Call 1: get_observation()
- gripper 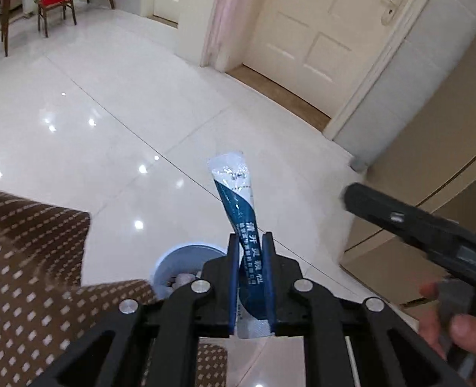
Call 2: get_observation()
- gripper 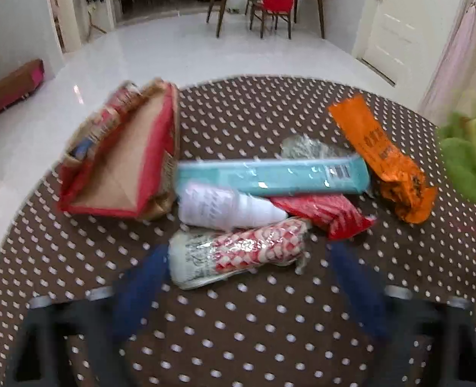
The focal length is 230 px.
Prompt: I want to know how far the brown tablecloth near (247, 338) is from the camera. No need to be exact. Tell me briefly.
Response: About 10 centimetres.

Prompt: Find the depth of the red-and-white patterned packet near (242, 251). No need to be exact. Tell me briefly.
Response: Close to 12 centimetres.

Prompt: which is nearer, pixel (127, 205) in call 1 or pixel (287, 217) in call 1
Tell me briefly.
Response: It's pixel (127, 205) in call 1.

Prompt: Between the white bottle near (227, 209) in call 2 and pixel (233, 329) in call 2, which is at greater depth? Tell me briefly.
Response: The white bottle near (227, 209) in call 2 is further.

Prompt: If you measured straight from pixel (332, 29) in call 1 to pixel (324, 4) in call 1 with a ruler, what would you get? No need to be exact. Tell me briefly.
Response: approx 18 centimetres

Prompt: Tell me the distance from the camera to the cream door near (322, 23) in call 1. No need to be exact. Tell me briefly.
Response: It's 114 centimetres away.

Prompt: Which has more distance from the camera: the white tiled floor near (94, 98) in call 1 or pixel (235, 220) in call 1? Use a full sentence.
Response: I'd go with the white tiled floor near (94, 98) in call 1.

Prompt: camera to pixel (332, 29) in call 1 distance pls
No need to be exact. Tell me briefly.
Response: It's 113 centimetres away.

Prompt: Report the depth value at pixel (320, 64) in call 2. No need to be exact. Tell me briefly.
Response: Around 192 centimetres.

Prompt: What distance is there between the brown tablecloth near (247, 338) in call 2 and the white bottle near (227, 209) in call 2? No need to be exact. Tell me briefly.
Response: I get 7 centimetres.

